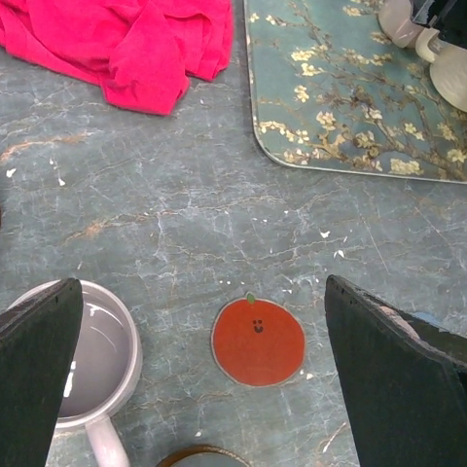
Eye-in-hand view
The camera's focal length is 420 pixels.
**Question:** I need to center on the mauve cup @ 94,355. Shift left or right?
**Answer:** Left.

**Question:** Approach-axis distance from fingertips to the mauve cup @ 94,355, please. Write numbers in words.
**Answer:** Sixty-two millimetres.

